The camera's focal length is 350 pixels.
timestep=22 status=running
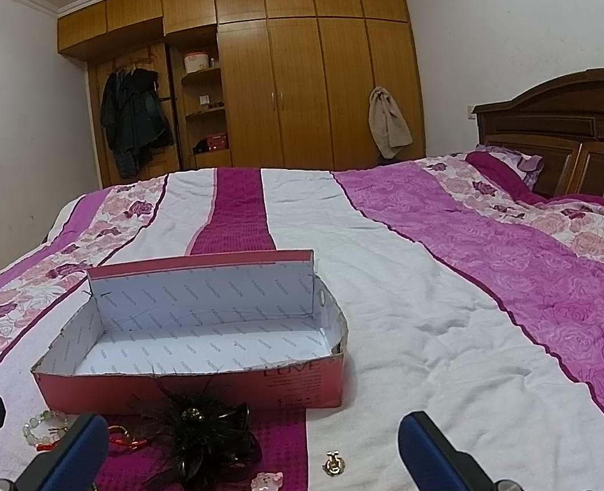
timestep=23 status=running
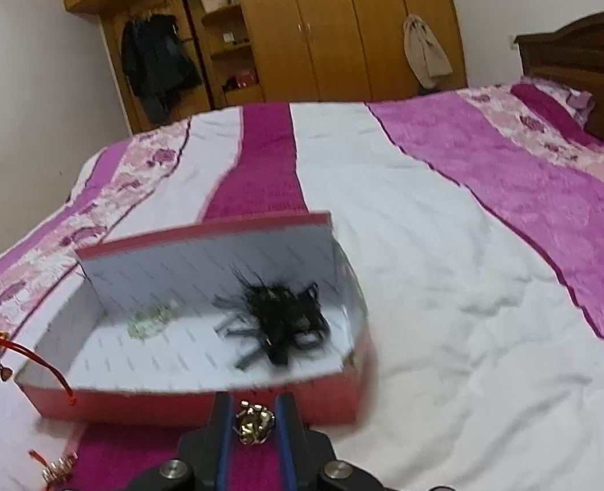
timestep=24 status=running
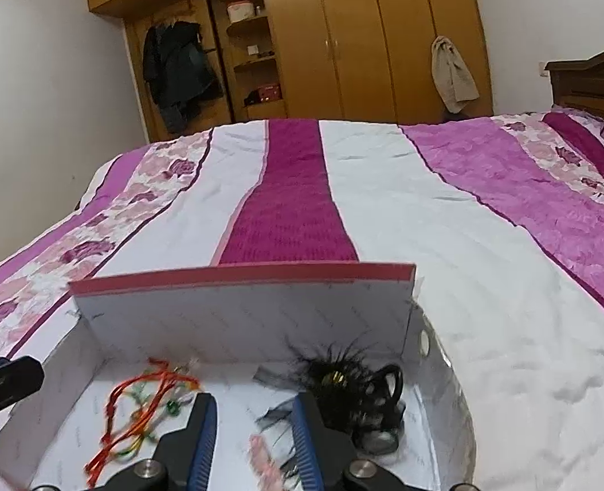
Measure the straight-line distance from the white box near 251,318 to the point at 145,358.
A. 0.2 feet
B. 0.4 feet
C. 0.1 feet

B. 0.4 feet

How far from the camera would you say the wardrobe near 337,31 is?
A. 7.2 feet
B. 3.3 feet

A. 7.2 feet

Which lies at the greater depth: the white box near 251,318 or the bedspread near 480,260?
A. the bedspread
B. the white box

A. the bedspread

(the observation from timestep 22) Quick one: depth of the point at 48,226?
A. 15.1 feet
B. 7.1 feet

B. 7.1 feet

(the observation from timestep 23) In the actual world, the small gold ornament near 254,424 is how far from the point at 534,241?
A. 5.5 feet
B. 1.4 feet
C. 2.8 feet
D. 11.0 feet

B. 1.4 feet

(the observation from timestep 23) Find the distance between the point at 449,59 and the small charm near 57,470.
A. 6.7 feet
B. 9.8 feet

B. 9.8 feet

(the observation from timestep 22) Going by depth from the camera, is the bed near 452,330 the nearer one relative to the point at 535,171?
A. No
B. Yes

B. Yes

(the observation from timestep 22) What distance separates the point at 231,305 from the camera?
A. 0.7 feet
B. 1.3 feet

B. 1.3 feet

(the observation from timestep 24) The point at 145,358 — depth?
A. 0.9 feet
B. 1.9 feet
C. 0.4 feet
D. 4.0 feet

A. 0.9 feet

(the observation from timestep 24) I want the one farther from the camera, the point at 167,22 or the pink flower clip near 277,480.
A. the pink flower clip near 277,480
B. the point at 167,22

B. the point at 167,22

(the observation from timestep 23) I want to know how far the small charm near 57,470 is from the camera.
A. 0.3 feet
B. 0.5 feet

B. 0.5 feet

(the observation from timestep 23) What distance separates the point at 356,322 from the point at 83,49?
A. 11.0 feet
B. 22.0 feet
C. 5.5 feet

A. 11.0 feet

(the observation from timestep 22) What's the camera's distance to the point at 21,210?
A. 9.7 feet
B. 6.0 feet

B. 6.0 feet

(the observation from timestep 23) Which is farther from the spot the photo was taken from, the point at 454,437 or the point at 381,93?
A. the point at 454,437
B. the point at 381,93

B. the point at 381,93

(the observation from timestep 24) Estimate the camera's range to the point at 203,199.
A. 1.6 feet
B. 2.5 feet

B. 2.5 feet

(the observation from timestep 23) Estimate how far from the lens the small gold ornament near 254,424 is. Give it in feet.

0.4 feet

